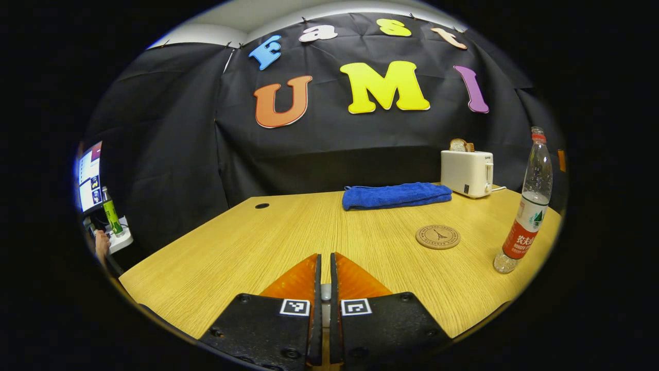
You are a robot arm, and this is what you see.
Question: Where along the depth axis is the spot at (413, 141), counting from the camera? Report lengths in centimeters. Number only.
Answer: 53.6

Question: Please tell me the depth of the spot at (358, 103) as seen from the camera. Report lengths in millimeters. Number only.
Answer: 558

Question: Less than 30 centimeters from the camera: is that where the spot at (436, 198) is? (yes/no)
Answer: no

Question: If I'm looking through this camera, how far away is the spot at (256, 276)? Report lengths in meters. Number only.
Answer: 0.193

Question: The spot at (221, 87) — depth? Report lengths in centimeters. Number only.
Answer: 66.2

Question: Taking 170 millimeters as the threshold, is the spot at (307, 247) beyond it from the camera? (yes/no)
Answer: yes

